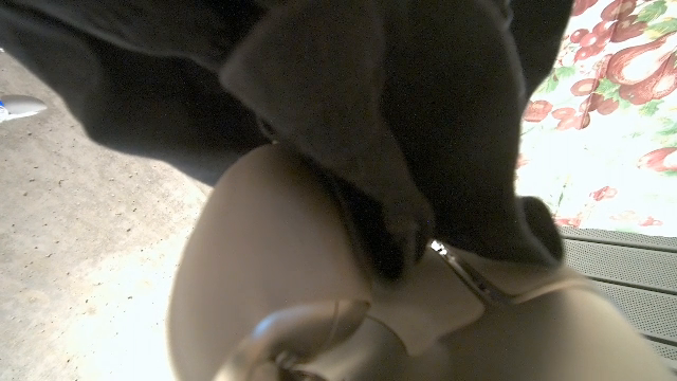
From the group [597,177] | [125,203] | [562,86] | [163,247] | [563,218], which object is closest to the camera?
[562,86]

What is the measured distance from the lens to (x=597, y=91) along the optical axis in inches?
14.90

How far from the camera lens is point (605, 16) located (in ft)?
1.069

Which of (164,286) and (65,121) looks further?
(164,286)

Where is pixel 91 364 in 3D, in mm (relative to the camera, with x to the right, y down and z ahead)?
(-663, 416, 642)

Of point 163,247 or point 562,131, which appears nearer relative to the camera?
point 562,131

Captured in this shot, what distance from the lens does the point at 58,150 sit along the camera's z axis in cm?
55.9

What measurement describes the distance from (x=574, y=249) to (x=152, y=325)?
1651 millimetres

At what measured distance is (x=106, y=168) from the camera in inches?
25.00

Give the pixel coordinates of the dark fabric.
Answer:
[349,106]

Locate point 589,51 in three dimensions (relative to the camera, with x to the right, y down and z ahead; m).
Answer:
(0.384, -0.204, 0.354)

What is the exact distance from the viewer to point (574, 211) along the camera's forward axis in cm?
52.9

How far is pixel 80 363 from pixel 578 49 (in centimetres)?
123.7

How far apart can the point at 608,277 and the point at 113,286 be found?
173.6 centimetres

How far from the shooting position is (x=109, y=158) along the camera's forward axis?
0.638 meters

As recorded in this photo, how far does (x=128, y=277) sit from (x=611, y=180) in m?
1.200

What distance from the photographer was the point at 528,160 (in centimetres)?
50.0

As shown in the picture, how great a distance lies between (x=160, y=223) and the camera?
75.7 cm
